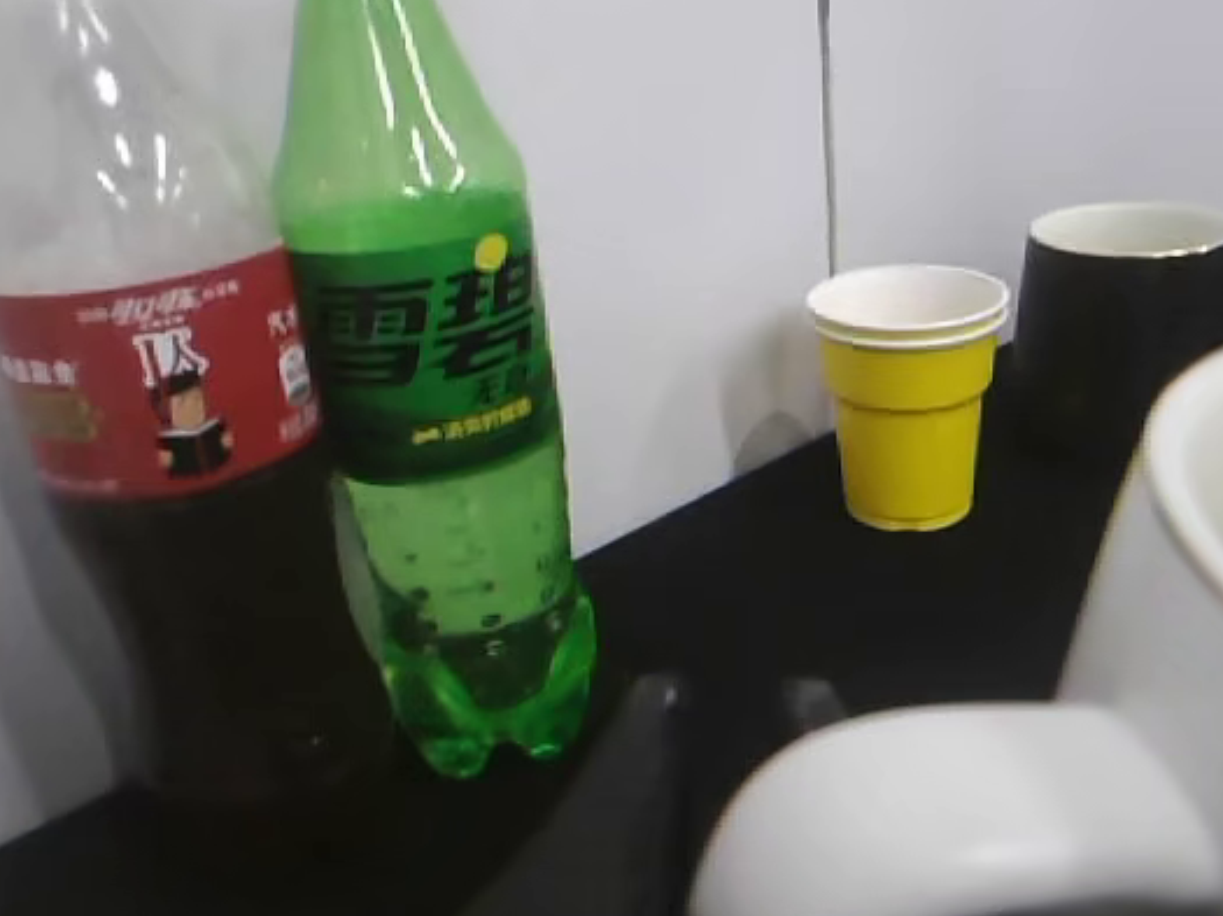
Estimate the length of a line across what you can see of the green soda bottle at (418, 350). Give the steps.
Real size ~ 5.6 cm
Edge pixels: (312, 367), (547, 330)
Size in pixels = sqrt((547 - 312)**2 + (367 - 330)**2) = 238 px
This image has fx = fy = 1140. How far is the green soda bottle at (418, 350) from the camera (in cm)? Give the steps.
Depth = focal length * real size / size in pixels = 1140 * 5.6 / 238 = 26.8 cm
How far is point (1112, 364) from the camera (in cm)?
44.5
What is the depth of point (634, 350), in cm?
41.9
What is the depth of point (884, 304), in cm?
43.8
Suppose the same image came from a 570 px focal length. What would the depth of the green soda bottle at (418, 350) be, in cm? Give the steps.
Depth = focal length * real size / size in pixels = 570 * 5.6 / 238 = 13.4 cm
